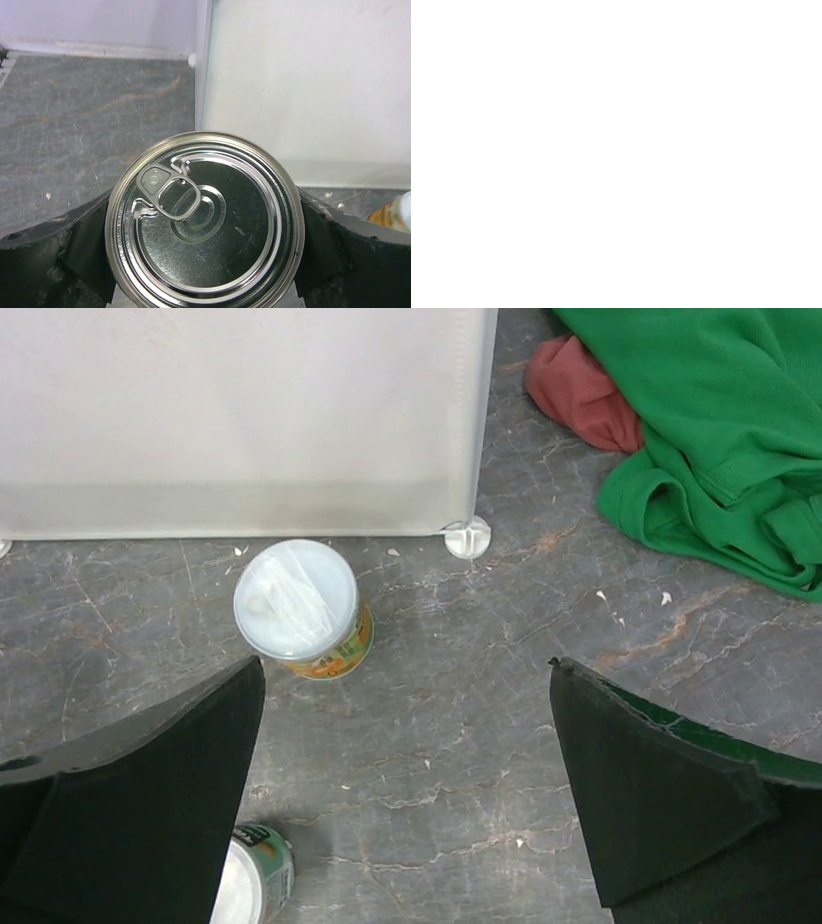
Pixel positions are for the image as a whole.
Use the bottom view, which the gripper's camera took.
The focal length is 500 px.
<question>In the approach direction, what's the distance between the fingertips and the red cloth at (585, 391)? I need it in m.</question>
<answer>0.290 m</answer>
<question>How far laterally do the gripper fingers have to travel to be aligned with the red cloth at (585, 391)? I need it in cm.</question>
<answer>right: 13.5 cm</answer>
